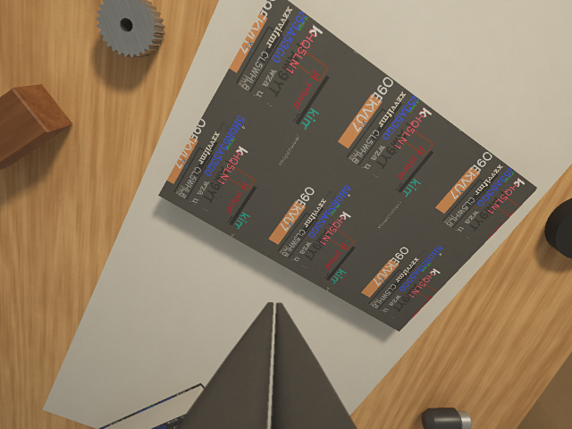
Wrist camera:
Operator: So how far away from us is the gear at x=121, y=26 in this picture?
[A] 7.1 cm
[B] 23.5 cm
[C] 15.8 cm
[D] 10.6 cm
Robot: [B] 23.5 cm
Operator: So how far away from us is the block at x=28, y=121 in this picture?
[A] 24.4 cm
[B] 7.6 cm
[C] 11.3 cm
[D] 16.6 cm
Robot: [A] 24.4 cm
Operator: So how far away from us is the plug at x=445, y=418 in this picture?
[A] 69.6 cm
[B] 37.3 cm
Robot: [B] 37.3 cm
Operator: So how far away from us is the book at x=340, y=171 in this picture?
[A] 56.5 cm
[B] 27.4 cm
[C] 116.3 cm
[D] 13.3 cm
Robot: [B] 27.4 cm
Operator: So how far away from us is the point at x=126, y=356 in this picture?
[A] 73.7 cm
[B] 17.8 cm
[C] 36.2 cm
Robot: [C] 36.2 cm
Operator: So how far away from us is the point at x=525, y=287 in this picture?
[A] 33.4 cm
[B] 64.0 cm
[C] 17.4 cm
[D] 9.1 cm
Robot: [A] 33.4 cm
